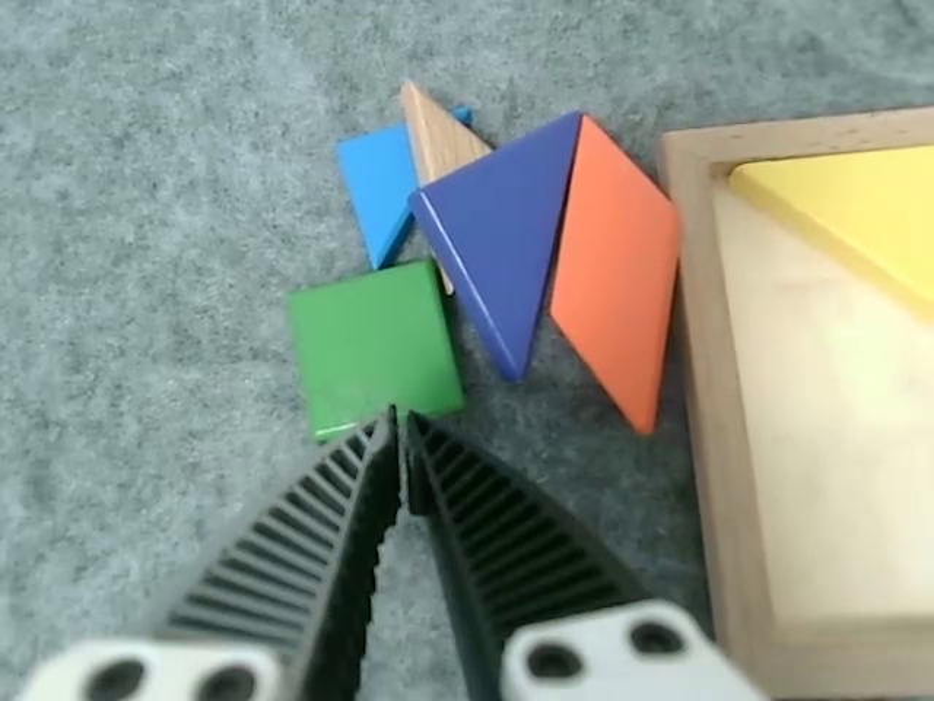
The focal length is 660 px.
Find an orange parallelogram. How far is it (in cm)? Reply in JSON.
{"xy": [613, 279], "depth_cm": 14.4}
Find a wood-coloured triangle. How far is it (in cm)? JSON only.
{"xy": [440, 133], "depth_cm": 14.8}
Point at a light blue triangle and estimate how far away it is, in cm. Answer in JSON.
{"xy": [378, 190], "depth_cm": 15.7}
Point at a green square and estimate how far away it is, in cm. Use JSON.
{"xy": [374, 346], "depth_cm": 14.1}
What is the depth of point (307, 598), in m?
0.083
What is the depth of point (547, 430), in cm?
14.9
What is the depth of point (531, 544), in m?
0.092
